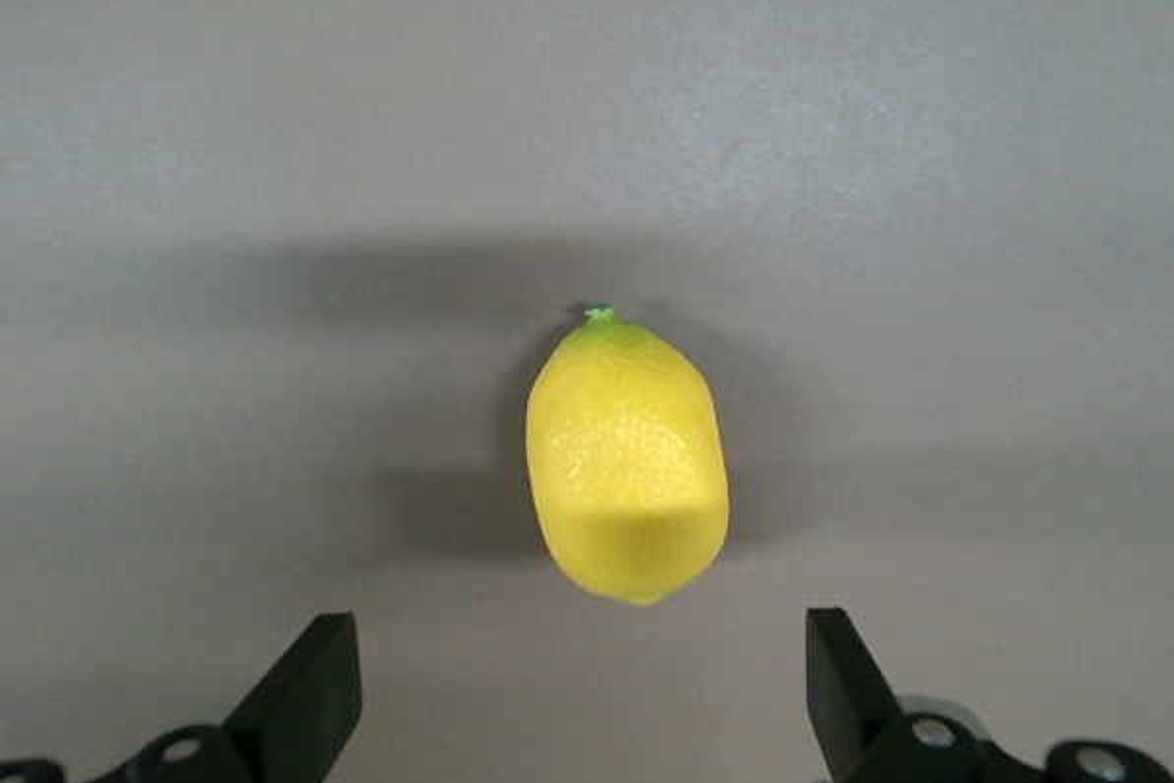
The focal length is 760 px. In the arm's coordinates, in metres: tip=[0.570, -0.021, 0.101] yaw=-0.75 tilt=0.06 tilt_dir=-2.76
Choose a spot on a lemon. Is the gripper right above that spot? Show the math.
Lemon: at (626, 469)
Where the gripper would land: (597, 530)
Gap right in the picture ≈ 0.008 m
Gap up in the picture ≈ 0.017 m
Picture right, in the arm's axes = (cos(yaw), sin(yaw)) = (cos(-0.75), sin(-0.75)) = (0.732, -0.682)
Picture up, in the arm's axes = (-sin(yaw), cos(yaw)) = (0.682, 0.732)
Move = gap right × picture right + gap up × picture up = 0.008 × (0.732, -0.682) + 0.017 × (0.682, 0.732) = (0.017, 0.007) m
New position = tip + move = (0.570, -0.021) + (0.017, 0.007) = (0.587, -0.014) m
Length of the move = √(0.017² + 0.007²) = 0.018 m
Lined up (within 0.02 m)? 0.018 < 0.02, so yes
